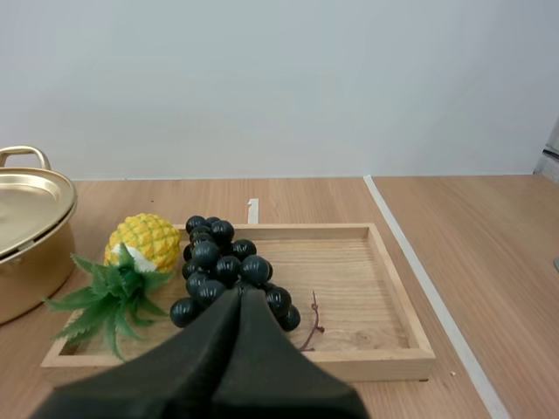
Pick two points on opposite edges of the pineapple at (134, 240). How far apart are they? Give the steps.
Actual span ≈ 5.4 cm
Edges: (110, 237), (178, 247)
Span in the image = √((178 − 110)² + (247 − 237)²) = 69 px
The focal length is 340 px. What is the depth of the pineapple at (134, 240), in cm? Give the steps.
Distance = focal length × actual span / span in the image = 340 × 5.4 / 69 = 26.6 cm
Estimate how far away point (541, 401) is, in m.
0.22
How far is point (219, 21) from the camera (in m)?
0.38
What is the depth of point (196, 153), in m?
0.47
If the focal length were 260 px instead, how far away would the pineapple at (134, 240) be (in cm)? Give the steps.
Distance = focal length × actual span / span in the image = 260 × 5.4 / 69 = 20.3 cm
